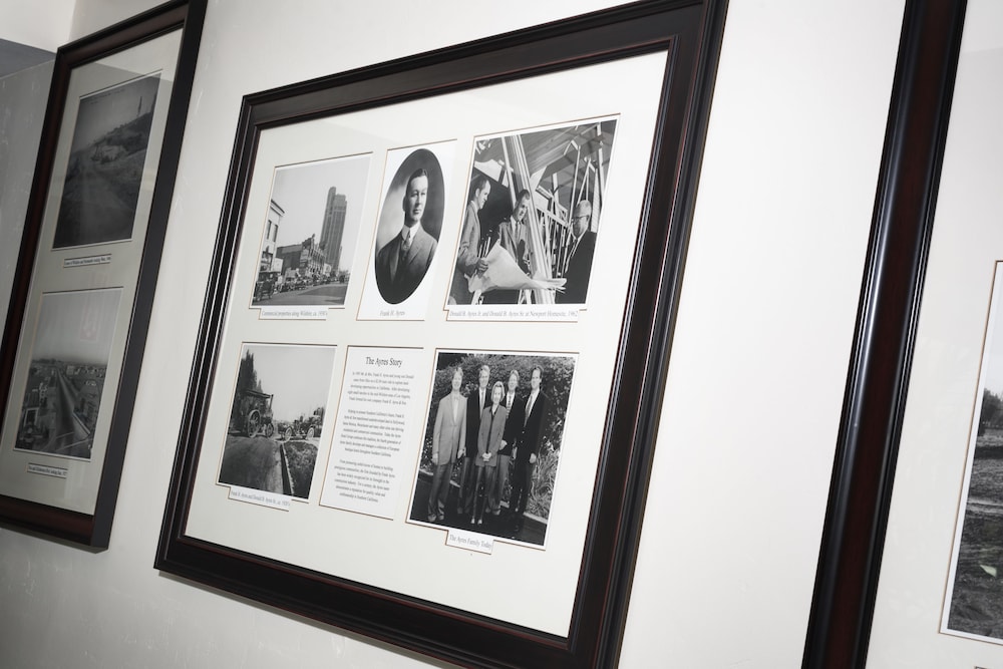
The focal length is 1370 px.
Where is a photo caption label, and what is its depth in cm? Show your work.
Position in the image: (260, 497)
Endpoints: (230, 491), (291, 504)
Span in pixels = sqrt((291 - 230)^2 + (504 - 491)^2) = 62 px
Physical span ≈ 9.0 cm
Depth = focal length * physical span / span in pixels = 1370 * 9.0 / 62 = 198.9 cm
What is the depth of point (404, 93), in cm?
196.4
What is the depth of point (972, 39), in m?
1.481
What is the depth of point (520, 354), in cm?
173.6
